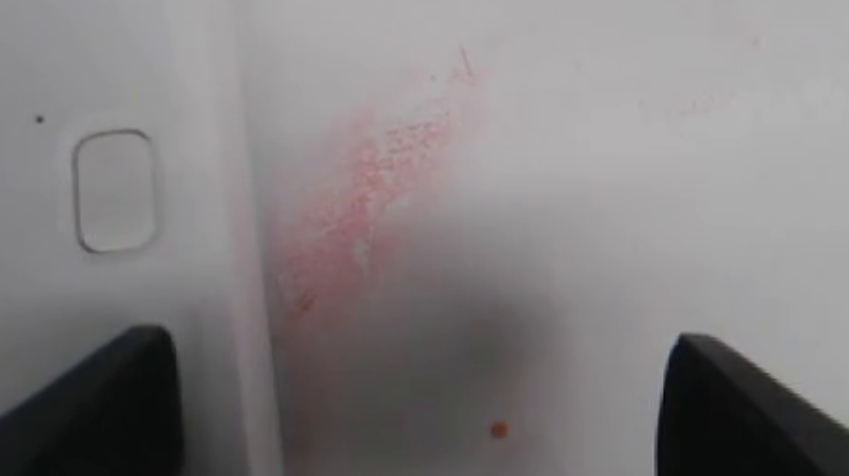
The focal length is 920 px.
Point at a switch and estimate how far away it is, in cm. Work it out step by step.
Position in the image: (113, 162)
Edge pixels: (112, 132), (118, 252)
Apparent size = sqrt((118 - 112)**2 + (252 - 132)**2) = 120 px
Real size ~ 1.7 cm
Depth = focal length * real size / apparent size = 920 * 1.7 / 120 = 13.0 cm
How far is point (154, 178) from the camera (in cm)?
13.2
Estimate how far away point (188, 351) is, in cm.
12.7
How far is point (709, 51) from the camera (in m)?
0.16
